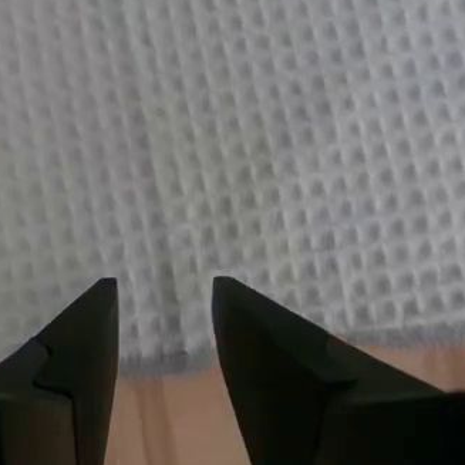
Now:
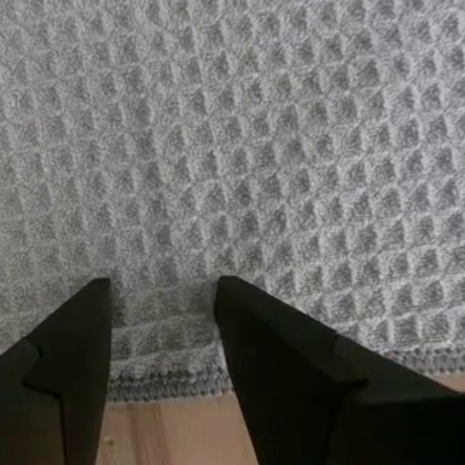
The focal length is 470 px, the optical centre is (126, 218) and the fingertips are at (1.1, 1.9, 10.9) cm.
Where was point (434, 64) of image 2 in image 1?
[374, 102]
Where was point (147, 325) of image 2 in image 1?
[151, 312]
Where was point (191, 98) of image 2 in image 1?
[182, 131]
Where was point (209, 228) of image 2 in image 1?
[199, 234]
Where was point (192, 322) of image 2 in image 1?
[189, 310]
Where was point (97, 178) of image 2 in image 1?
[108, 195]
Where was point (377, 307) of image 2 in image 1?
[337, 296]
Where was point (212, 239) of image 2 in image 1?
[202, 243]
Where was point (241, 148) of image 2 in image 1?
[223, 170]
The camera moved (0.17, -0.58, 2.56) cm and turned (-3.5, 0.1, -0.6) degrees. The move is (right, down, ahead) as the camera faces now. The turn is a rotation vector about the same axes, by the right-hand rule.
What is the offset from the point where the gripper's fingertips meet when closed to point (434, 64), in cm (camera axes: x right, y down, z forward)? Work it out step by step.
In image 1: (374, 102)
Lens distortion: small
Without the rotation = (374, 102) rotated by (3.5, -0.1, 0.6) degrees = (379, 74)
Disparity in x = 379 - 434 = -55 px
Pixels from centre = 379 - 126 = 253 px
Depth = (focal length × move right - pixels from centre × move ahead) / disparity = (470 × 0.17 - 253 × 2.56) / (-55) = (79.9 - 647.68) / (-55) = -567.78 / (-55) = 10.3 cm
Right of the camera ≈ 6.9 cm
Down from the camera ≈ -3.4 cm
Offset = (right, down, depth) - fingertips = (6.9, -3.4, 10.3) - (1.1, 1.9, 10.9) = (5.8, -5.3, -0.6) cm
Would the fingertips close on that exact spot? no
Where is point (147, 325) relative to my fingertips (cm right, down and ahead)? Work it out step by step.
In image 1: (151, 312)
Lens distortion: small
Without the rotation = (151, 312) rotated by (3.5, -0.1, 0.6) degrees = (149, 283)
Disparity in y = 283 - 325 = -42 px
Pixels from centre = 283 - 218 = 65 px
Depth = (focal length × move down - pixels from centre × move ahead) / disparity = (470 × (-0.58) - 65 × 2.56) / (-42) = (-272.6 - 166.4) / (-42) = -439 / (-42) = 10.5 cm
Right of the camera = (x - centre x) × depth / focal length = (147 - 126) × 10.5 / 470 = 0.5 cm
Down from the camera = (y - centre y) × depth / focal length = (325 - 218) × 10.5 / 470 = 2.4 cm
Offset = (right, down, depth) - fingertips = (0.5, 2.4, 10.5) - (1.1, 1.9, 10.9) = (-0.6, 0.5, -0.4) cm
Would the fingertips close on that exact spot? yes
